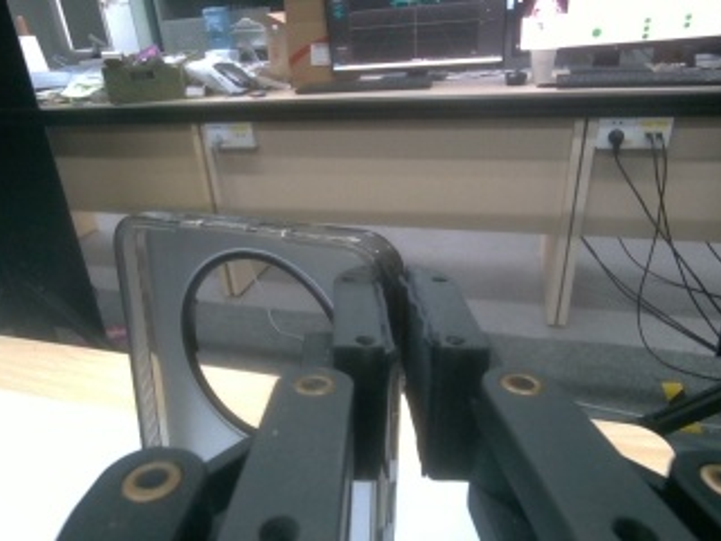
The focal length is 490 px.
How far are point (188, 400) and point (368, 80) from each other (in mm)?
1722

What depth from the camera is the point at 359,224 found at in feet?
5.57

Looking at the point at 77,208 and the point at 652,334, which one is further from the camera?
the point at 77,208

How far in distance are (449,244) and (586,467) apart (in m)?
2.29

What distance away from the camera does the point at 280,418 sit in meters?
0.06

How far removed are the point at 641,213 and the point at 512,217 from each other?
0.35 meters

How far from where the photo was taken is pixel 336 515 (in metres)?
0.05

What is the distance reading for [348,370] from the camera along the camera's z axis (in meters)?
0.08

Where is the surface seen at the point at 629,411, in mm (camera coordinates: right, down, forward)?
(713, 374, 1316)

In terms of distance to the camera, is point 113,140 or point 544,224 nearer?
point 544,224

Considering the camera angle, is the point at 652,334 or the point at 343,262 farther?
the point at 652,334

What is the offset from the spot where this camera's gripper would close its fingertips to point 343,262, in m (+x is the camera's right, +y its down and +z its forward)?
(-0.010, -0.009, 0.013)

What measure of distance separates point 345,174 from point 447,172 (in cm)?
32.9

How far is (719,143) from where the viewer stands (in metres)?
1.25

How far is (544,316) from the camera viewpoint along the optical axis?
5.684 feet

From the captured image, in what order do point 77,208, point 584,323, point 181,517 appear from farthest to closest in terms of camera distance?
1. point 77,208
2. point 584,323
3. point 181,517

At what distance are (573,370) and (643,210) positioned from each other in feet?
1.63

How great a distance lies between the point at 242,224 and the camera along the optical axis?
0.14m

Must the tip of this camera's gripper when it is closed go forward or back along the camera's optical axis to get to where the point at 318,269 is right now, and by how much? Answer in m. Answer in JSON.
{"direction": "forward", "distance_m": 0.019}

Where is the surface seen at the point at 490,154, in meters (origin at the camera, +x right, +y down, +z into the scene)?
(0.382, -0.344, 1.462)

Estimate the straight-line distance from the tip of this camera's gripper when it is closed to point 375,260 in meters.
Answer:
0.01

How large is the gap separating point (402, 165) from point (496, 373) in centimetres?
152.5

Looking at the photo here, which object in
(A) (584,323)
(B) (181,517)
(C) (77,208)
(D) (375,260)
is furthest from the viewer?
(C) (77,208)

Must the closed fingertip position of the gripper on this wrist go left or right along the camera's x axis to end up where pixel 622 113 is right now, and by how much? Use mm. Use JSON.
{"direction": "right", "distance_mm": 502}

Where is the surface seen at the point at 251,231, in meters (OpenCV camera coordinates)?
(-0.031, -0.011, 0.139)

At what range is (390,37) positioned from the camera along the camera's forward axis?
1697 mm

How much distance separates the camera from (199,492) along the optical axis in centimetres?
5.4
